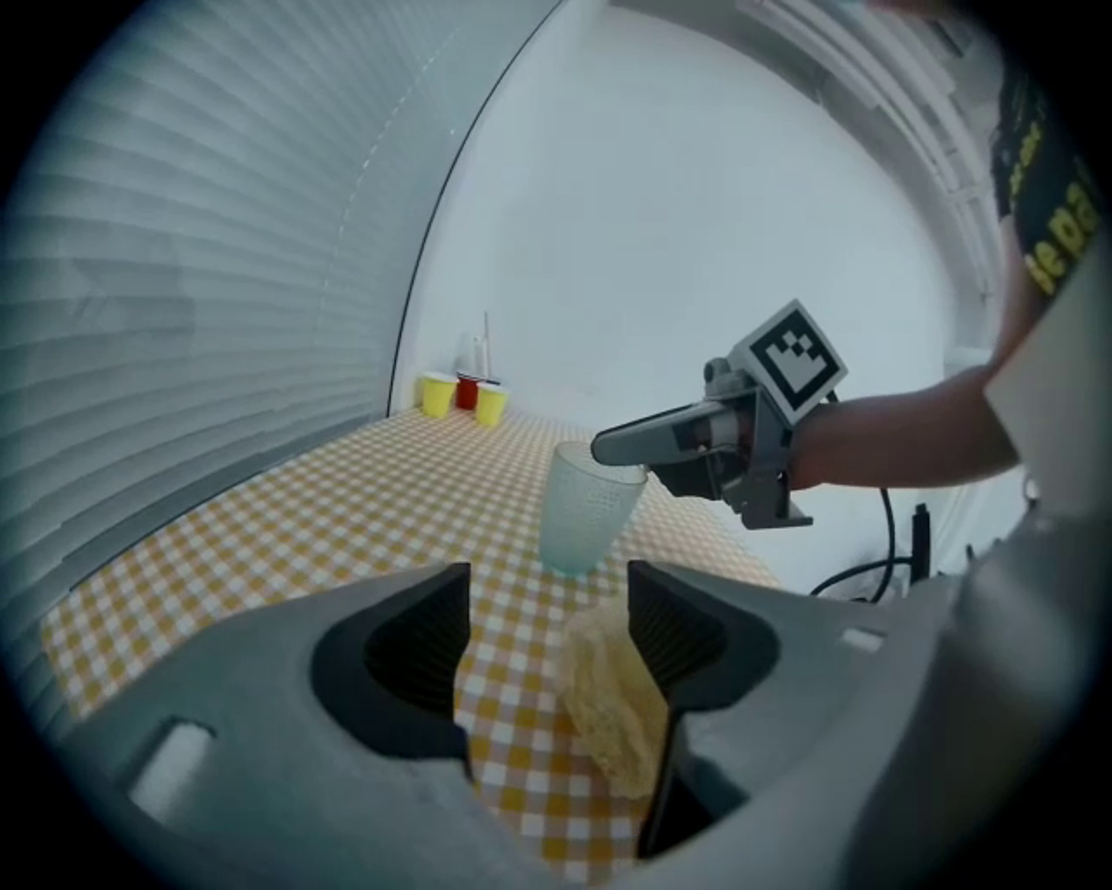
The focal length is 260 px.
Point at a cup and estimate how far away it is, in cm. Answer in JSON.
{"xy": [588, 504], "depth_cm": 18.2}
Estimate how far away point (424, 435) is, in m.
0.398
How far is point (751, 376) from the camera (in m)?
0.153
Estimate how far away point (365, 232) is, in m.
0.233
